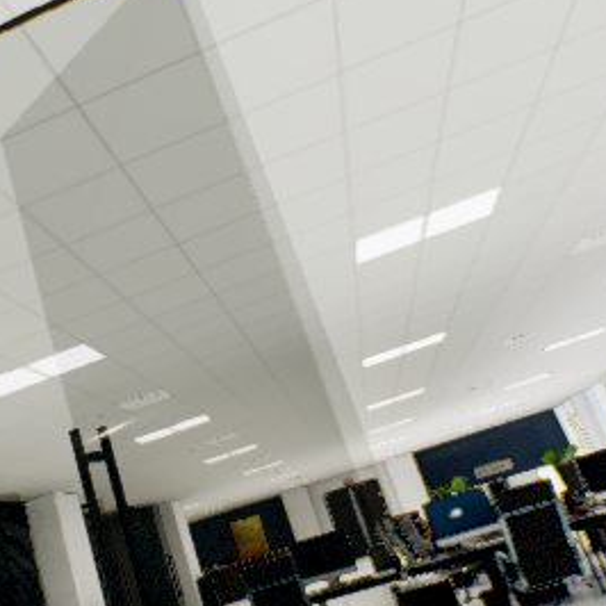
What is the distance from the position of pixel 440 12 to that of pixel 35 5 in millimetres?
1620

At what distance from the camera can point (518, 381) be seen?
16.4 m

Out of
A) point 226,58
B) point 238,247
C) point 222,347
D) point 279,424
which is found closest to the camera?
point 226,58

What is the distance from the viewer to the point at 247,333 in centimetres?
626

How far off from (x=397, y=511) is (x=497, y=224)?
23.2 metres

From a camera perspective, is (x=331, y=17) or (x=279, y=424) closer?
(x=331, y=17)

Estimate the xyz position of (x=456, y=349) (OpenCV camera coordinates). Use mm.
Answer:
(1960, 647, 10359)

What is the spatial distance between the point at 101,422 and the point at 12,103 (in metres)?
5.49

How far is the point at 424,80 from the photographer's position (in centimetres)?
350

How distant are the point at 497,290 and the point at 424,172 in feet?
12.1

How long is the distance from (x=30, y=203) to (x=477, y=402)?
620 inches

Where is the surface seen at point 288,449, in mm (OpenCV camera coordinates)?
(-389, 3038, 15107)

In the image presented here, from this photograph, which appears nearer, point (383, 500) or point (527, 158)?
point (527, 158)

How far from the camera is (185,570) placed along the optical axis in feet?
55.7

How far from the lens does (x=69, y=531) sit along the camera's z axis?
1081cm

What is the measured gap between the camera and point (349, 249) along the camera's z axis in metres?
5.21

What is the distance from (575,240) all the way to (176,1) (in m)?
5.42

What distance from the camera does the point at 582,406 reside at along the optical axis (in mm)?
24345

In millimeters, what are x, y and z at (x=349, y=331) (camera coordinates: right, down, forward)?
(404, 292, 7410)

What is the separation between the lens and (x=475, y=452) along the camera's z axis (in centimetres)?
2787

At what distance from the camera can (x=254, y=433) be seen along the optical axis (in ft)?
38.2

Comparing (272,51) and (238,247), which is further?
(238,247)

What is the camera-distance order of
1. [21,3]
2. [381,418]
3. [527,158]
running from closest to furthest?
1. [21,3]
2. [527,158]
3. [381,418]
